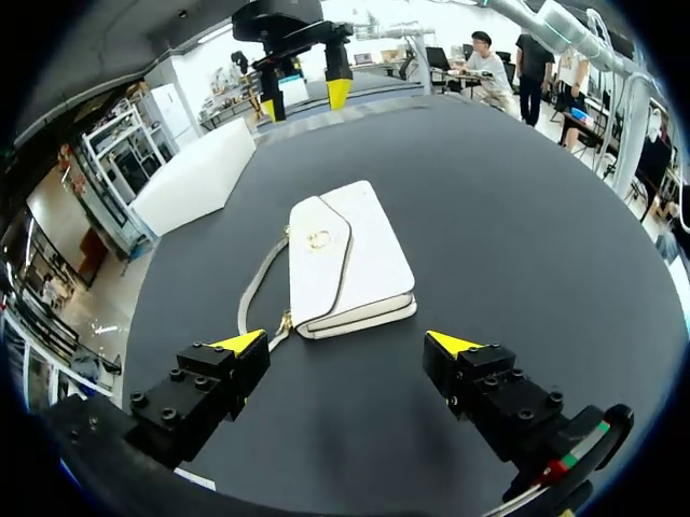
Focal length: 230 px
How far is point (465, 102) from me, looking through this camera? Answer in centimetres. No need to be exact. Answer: 73
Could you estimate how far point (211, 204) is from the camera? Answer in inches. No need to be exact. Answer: 20
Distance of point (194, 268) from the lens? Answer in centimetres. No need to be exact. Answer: 40
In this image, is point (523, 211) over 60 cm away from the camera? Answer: No.
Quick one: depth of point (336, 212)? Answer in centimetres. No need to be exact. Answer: 30
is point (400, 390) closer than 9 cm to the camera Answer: No.
